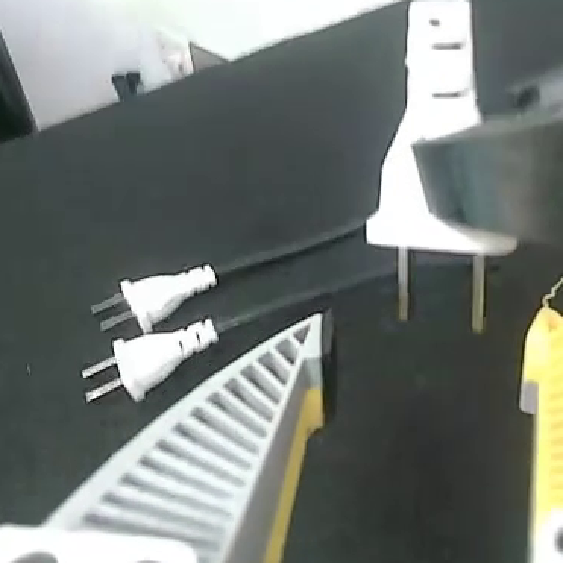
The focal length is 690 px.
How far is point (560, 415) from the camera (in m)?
0.099
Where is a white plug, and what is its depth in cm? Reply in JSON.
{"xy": [149, 357], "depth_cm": 26.7}
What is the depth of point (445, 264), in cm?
32.2
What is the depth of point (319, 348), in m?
0.114
